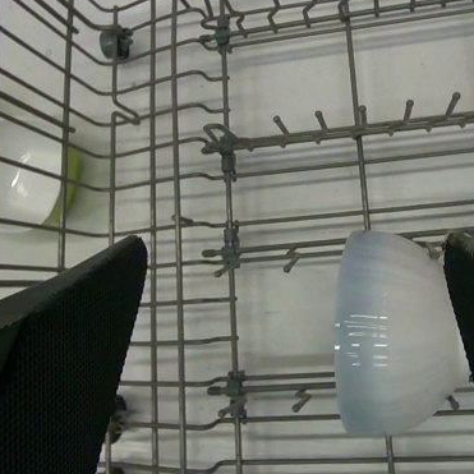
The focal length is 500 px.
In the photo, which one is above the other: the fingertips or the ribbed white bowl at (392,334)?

the fingertips

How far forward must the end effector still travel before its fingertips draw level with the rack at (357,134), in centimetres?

20 centimetres

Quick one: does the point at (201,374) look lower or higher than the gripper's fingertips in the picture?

lower

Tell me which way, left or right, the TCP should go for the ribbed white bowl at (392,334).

right

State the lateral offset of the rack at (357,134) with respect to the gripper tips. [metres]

0.05 metres right

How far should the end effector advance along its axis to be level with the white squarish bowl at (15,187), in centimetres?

21 centimetres

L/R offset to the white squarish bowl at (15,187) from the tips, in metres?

0.27 metres left

